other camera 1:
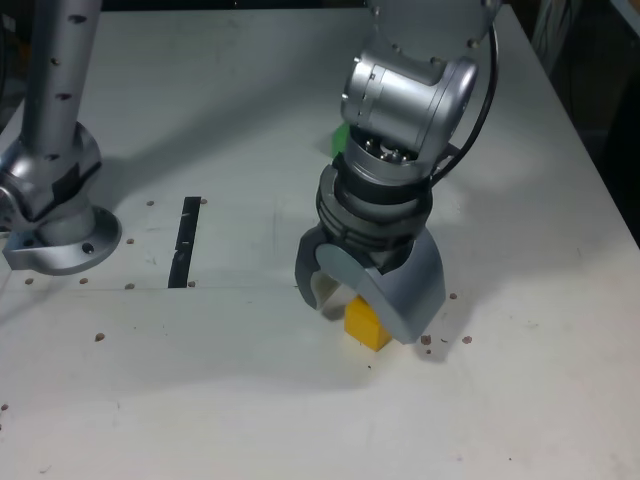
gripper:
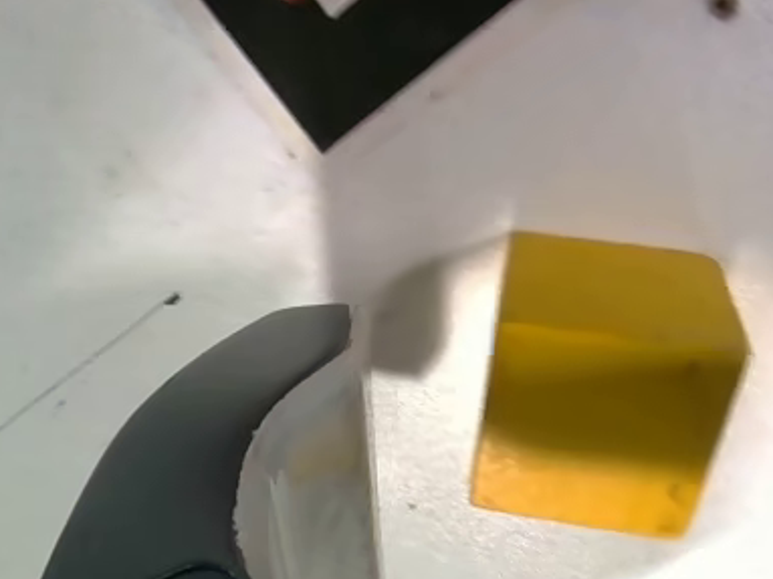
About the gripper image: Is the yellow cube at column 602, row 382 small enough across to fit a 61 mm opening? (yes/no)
yes
